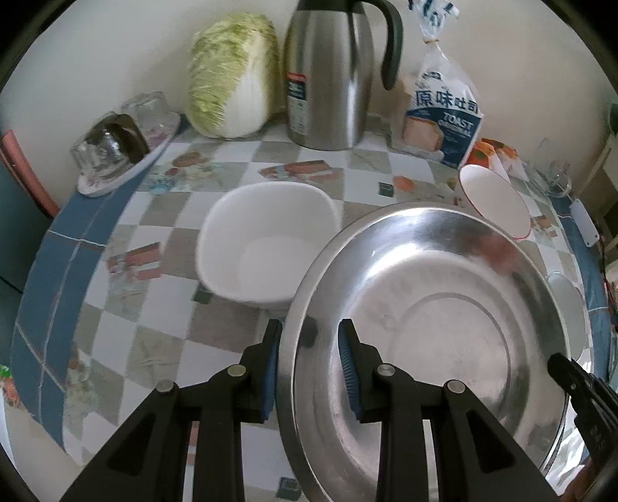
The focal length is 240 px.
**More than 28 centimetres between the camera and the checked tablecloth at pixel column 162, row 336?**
no

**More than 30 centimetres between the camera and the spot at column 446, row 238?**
no

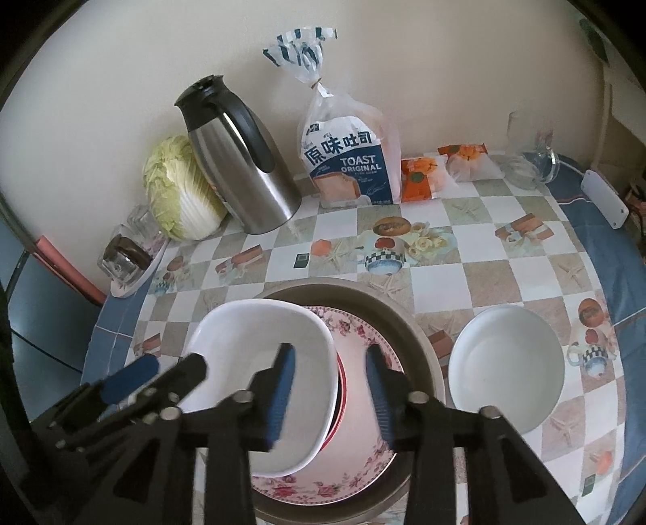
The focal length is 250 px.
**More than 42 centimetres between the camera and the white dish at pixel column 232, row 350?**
no

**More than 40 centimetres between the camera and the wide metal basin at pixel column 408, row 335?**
no

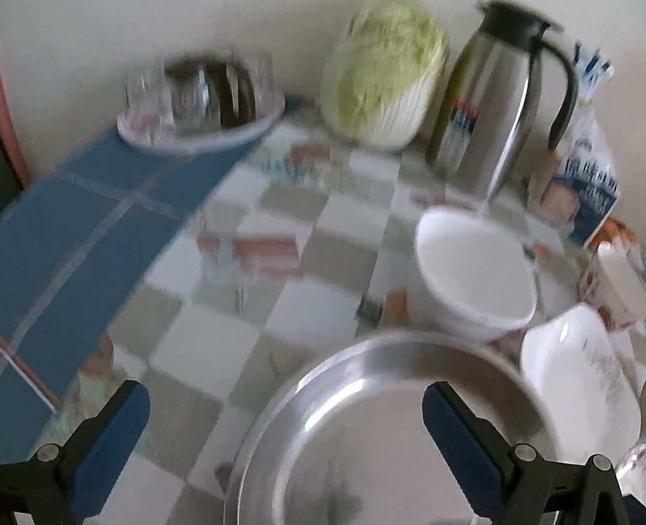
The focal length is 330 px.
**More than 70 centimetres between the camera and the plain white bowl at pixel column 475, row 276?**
no

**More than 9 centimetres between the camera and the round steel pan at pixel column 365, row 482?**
yes

